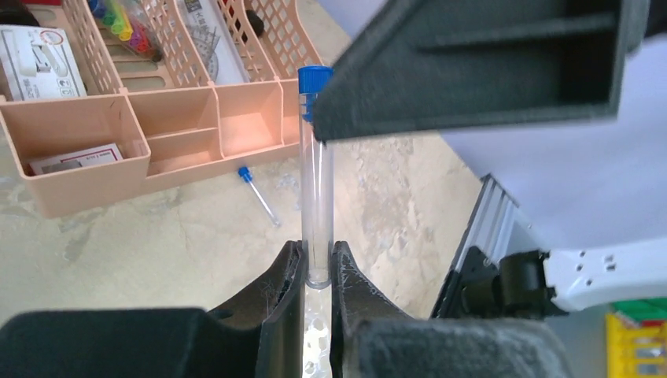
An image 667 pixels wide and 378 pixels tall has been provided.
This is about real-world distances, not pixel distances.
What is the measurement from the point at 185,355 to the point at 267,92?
1.299 feet

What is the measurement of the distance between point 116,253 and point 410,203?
414mm

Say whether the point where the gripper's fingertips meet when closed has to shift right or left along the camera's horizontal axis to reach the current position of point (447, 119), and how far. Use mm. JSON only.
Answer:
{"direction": "right", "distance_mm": 39}

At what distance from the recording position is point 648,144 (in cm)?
52.8

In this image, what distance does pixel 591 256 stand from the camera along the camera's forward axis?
0.382m

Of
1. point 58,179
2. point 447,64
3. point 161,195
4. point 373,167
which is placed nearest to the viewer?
point 447,64

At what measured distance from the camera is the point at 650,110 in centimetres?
50.1

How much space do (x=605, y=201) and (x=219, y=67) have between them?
2.271ft

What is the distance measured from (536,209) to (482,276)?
247 mm

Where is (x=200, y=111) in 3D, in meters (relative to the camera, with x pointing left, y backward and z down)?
(0.151, -0.367, -0.088)

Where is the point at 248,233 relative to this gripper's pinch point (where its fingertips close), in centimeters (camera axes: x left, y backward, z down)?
(9.8, -24.6, 2.3)

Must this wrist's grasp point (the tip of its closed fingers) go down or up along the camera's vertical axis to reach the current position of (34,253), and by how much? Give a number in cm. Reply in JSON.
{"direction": "down", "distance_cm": 2.8}

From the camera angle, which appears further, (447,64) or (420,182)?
(420,182)

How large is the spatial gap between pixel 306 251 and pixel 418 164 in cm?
51.8

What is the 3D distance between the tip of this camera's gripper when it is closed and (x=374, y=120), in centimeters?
7.2

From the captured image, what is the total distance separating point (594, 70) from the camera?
8.7 cm

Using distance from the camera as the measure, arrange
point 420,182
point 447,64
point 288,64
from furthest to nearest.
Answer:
point 420,182, point 288,64, point 447,64

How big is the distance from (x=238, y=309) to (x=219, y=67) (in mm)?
408

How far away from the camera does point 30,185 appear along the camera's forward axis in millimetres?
241

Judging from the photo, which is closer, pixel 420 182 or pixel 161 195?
pixel 161 195

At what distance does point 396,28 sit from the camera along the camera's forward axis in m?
0.089

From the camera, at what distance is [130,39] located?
0.361m

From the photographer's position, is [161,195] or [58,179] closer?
[58,179]

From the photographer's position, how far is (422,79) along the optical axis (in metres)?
0.094

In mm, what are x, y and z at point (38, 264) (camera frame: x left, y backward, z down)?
(256, -285, 62)

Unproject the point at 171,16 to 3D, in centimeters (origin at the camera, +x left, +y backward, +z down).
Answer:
(18.2, -36.5, -19.2)

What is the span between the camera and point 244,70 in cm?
41.5
